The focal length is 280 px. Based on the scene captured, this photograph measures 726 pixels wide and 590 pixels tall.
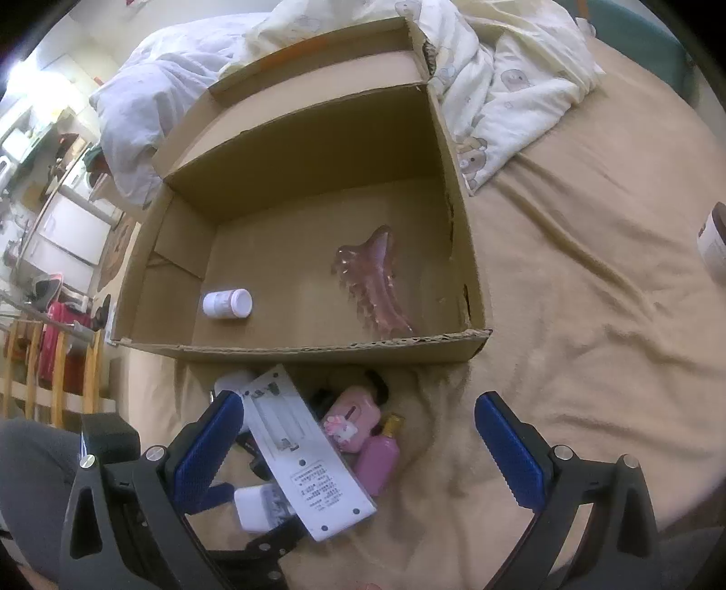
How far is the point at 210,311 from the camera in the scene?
24.5 centimetres

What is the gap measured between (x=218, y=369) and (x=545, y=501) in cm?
27.0

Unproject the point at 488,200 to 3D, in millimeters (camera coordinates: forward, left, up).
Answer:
(222, -116, 105)

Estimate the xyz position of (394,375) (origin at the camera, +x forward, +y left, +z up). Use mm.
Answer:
(195, -23, -43)

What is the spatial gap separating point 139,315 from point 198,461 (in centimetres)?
21.8

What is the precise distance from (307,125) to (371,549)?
1.090ft

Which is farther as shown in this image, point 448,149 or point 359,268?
point 359,268

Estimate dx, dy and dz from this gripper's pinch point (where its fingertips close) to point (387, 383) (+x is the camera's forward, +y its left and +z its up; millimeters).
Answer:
(65, -18, -12)

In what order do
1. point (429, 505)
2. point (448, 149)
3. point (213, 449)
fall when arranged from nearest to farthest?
point (213, 449) → point (448, 149) → point (429, 505)

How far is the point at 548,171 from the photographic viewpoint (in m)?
0.20

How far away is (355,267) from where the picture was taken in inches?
9.06

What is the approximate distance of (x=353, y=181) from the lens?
0.836ft

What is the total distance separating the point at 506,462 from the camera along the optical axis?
7.6 cm

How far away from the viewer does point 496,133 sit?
21.2cm

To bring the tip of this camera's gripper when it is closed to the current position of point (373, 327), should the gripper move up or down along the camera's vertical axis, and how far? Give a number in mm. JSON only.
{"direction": "up", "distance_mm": 27}

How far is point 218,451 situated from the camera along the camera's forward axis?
80mm

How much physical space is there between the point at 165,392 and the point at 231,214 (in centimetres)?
22.7

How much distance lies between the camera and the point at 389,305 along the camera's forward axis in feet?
0.69

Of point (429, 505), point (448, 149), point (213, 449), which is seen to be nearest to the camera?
point (213, 449)

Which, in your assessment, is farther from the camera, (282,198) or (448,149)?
(282,198)

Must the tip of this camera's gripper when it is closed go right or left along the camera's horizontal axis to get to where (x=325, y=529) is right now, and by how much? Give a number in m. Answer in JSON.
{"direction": "left", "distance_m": 0.024}

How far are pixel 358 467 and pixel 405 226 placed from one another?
7.61 inches

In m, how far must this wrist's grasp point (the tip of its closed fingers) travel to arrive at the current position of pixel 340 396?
0.07

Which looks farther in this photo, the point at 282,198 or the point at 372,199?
the point at 282,198

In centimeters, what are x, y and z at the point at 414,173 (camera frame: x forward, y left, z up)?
(23.9, -5.1, 13.5)

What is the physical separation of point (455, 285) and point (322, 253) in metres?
0.12

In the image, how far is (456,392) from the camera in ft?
0.58
